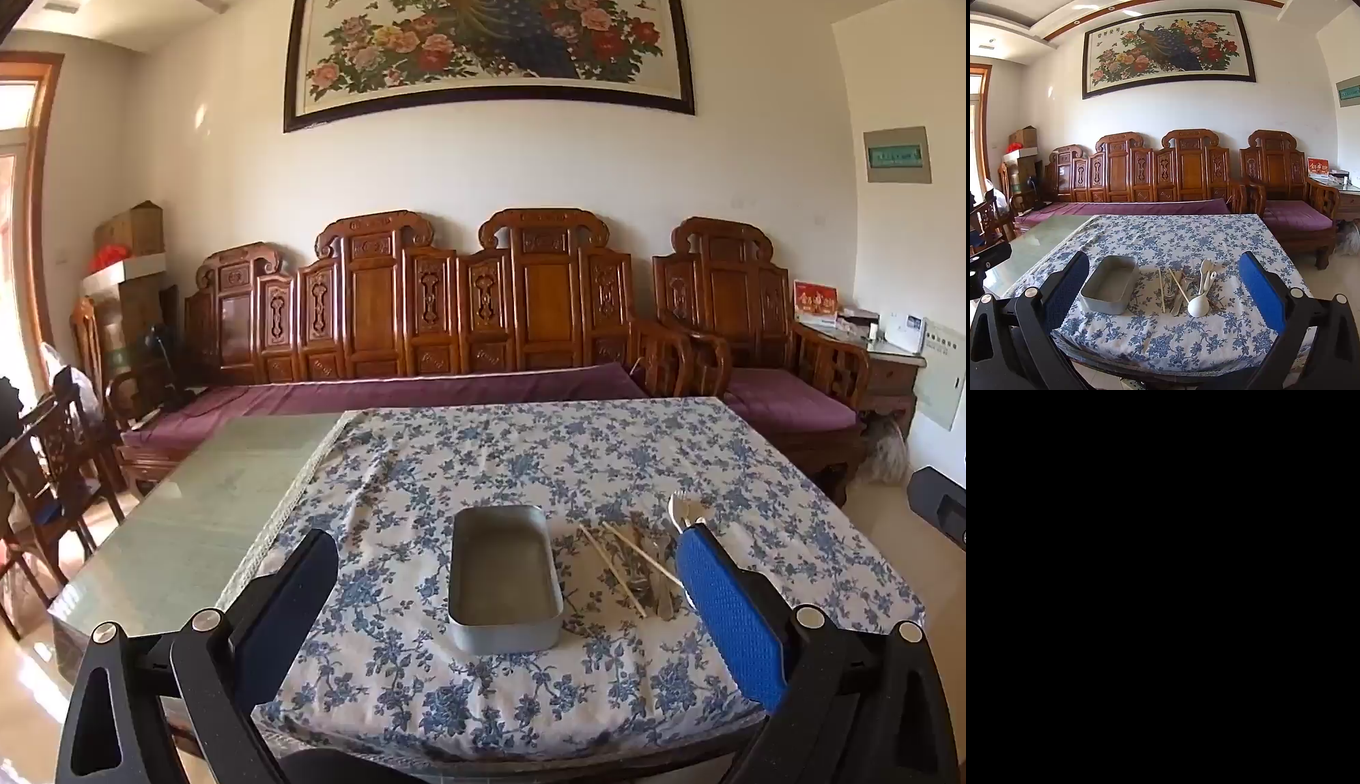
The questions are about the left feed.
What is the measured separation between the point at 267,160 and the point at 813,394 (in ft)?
8.168

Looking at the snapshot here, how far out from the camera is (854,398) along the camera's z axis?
1.112 m

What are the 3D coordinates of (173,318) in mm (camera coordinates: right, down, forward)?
(-1599, -398, 1714)

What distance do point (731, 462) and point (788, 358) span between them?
48.87 inches

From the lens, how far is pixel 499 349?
5.412 feet

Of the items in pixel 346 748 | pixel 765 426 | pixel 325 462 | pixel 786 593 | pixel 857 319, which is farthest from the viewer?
pixel 857 319

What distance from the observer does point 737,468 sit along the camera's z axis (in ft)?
2.240

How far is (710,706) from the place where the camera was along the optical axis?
0.283 meters

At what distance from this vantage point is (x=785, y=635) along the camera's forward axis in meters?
0.057

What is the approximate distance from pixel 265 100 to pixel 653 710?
7.764 feet

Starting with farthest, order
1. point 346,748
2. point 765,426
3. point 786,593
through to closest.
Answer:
point 765,426
point 786,593
point 346,748

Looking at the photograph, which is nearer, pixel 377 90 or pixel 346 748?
pixel 346 748

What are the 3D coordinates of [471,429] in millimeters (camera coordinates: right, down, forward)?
(-24, 80, 916)

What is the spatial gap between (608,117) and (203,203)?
1.922 metres

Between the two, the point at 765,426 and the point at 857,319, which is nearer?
the point at 765,426

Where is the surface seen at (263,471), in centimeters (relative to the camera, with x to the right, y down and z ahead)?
(-45.8, 15.8, 77.8)

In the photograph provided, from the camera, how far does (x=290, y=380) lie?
5.630ft

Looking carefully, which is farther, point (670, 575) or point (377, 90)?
point (377, 90)

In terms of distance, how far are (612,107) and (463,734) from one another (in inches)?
77.34

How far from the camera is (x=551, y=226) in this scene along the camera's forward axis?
1567 millimetres

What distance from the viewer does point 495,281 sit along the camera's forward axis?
1.621 metres

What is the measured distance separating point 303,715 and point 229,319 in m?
1.861

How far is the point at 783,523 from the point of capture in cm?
51.8
